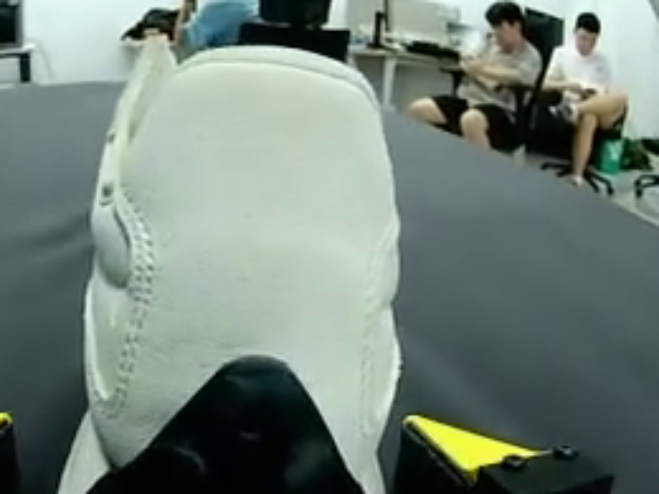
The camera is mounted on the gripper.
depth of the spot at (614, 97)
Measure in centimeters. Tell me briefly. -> The spot at (614, 97) appears at a camera distance of 330.2 cm.
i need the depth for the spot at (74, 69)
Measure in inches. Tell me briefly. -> The z-distance from the camera to the spot at (74, 69) is 106.2 in.
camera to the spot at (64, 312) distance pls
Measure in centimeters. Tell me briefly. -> From the lens, the spot at (64, 312) is about 21.4 cm away.
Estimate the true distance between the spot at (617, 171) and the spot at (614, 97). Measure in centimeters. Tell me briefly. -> distance from the spot at (617, 171) to the spot at (614, 97) is roughly 87.7 cm
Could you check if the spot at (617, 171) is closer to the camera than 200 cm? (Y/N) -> N
